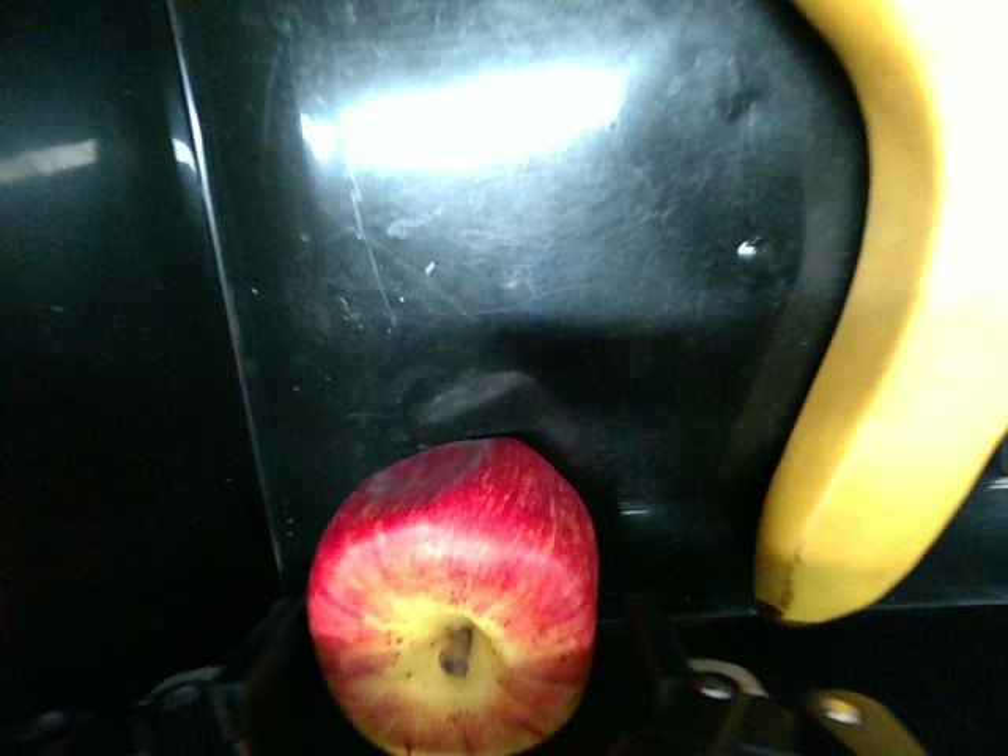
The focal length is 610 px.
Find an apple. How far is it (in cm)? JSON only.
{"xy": [452, 581], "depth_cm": 11.8}
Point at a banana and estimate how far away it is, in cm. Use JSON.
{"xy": [901, 424], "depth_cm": 13.9}
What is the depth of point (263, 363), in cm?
17.8
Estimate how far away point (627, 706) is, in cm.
15.7
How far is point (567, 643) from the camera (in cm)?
12.2
